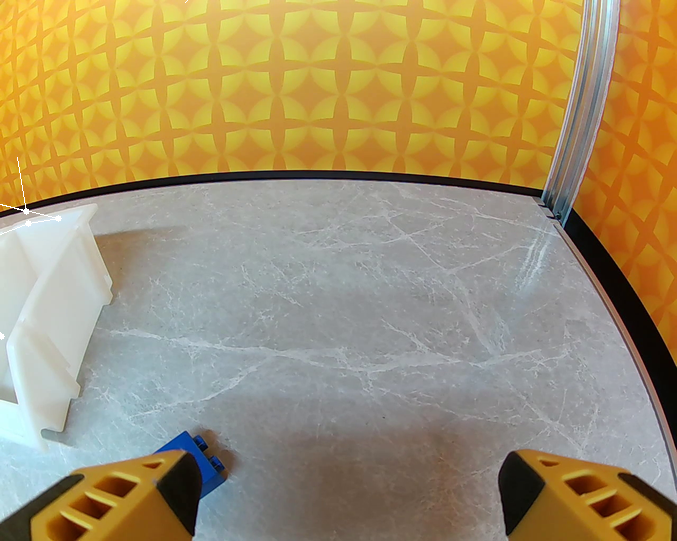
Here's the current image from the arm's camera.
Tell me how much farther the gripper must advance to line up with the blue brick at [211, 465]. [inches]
1.6
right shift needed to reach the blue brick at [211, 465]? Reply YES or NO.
NO
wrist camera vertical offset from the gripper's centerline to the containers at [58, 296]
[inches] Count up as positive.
0.1
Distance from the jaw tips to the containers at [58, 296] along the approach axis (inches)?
3.7
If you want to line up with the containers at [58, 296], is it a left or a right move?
left
